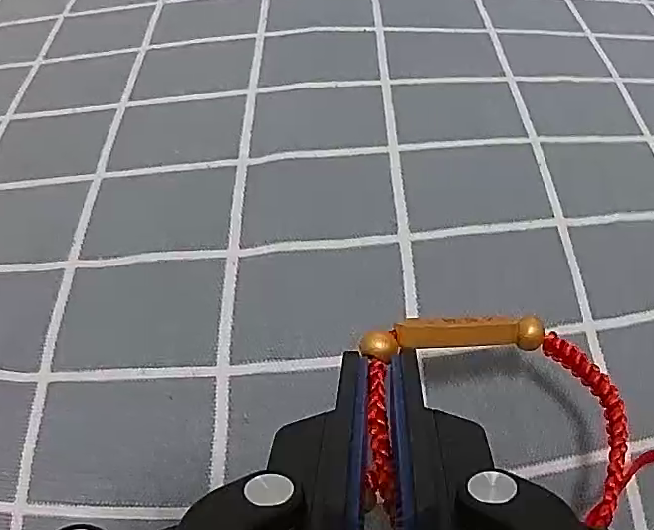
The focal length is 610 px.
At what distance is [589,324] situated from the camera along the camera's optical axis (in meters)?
0.159

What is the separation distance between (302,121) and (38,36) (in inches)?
5.70

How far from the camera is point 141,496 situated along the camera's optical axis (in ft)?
0.438

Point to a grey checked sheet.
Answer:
(282,54)

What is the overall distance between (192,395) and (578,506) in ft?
0.322

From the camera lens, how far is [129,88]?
223 millimetres

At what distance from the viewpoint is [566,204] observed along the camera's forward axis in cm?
18.5

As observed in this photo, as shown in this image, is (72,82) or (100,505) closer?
(100,505)

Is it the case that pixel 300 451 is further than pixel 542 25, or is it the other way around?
pixel 542 25

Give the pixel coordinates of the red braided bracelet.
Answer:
(610, 412)

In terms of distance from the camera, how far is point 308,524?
0.072 m

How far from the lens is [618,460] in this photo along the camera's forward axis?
12.1cm

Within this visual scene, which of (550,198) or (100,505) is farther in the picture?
(550,198)

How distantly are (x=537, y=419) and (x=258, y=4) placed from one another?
211mm

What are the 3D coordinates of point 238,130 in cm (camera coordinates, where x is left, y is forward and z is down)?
(3.1, 20.7, -4.6)

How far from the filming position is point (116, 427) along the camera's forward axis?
0.144 metres

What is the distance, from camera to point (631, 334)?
156mm

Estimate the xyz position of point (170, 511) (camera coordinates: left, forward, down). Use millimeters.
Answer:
(37, 131, 57)

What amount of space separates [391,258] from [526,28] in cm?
14.7
